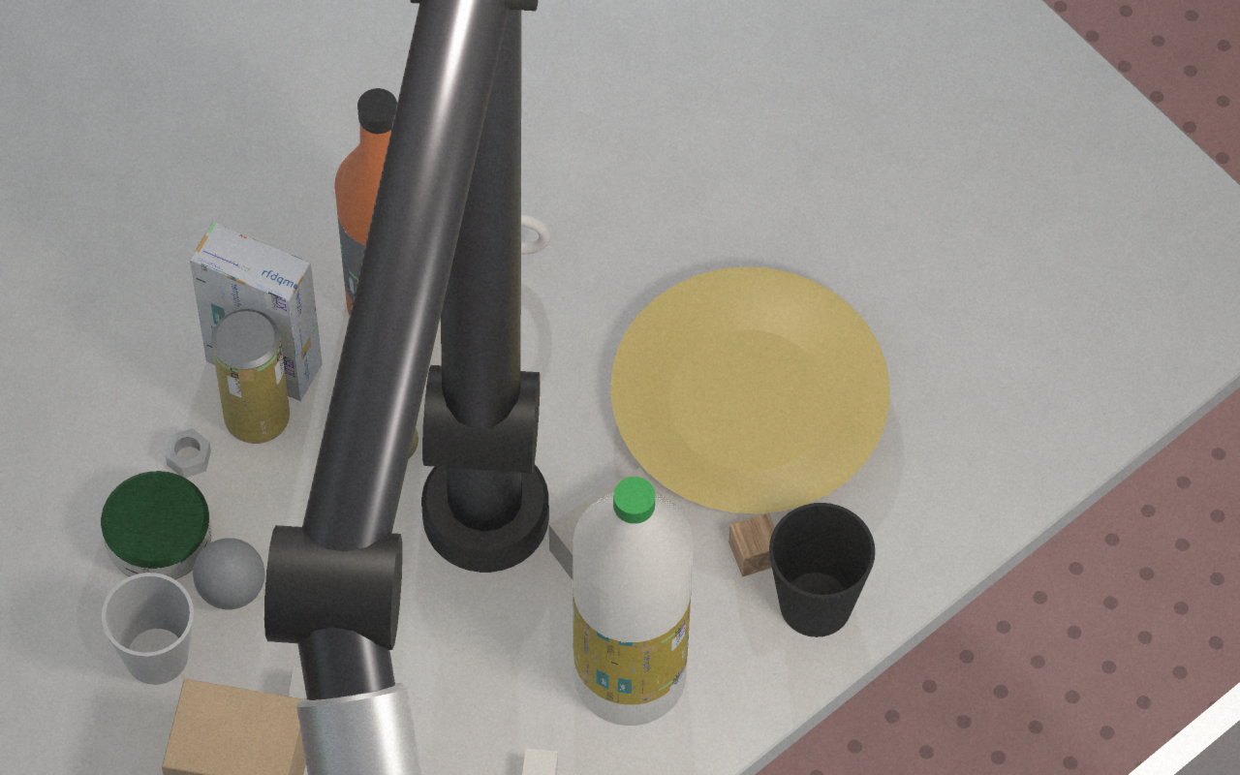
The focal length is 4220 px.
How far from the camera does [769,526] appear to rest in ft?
10.846

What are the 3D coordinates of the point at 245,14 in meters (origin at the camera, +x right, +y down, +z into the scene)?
(-0.316, -0.316, 3.564)

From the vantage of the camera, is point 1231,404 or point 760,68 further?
point 1231,404

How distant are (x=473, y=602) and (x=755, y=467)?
252 millimetres

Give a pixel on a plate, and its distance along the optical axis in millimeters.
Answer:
[750, 389], 3395 millimeters

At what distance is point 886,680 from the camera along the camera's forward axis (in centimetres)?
409.5

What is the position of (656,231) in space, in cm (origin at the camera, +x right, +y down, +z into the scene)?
(3.0, -12.9, 346.8)

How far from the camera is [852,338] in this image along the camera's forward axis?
3402 mm

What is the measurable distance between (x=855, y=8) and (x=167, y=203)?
60.5 centimetres

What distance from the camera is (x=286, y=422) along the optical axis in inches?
132.71

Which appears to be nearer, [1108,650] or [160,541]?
[160,541]

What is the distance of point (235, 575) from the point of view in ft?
10.697

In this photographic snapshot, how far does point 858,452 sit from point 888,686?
2.569 ft

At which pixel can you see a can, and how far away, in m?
[156,524], 3.299 m

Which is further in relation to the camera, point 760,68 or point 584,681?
point 760,68

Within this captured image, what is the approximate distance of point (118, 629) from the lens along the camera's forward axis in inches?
128.05

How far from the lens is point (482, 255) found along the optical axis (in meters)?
2.994

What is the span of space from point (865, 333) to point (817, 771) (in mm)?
771

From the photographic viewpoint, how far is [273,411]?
3.332 metres
